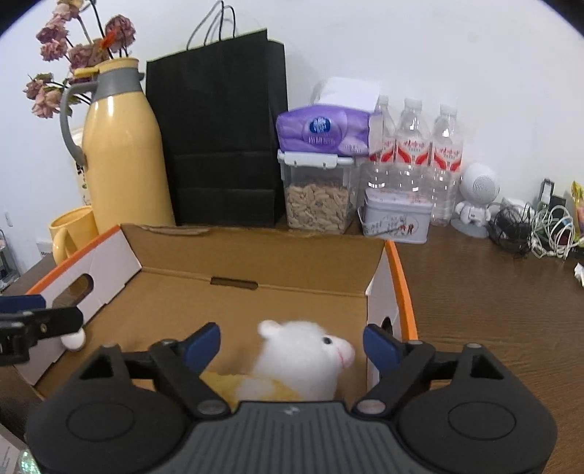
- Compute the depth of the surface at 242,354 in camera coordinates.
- Approx. 22.0 centimetres
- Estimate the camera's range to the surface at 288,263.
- Approx. 27.9 centimetres
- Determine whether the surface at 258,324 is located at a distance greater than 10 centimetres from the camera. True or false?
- True
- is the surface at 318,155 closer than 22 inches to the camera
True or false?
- True
